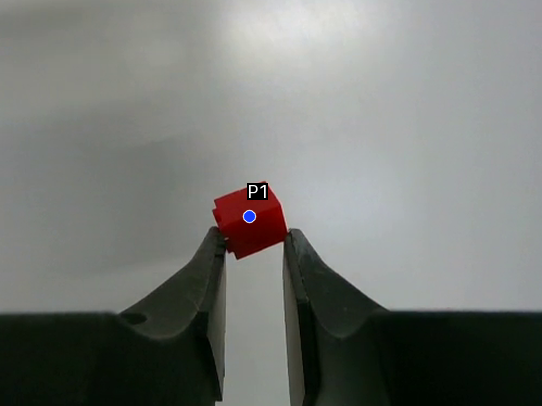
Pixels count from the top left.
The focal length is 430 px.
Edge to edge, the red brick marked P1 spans 2.0 cm.
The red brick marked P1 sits 13.0 cm from the camera.
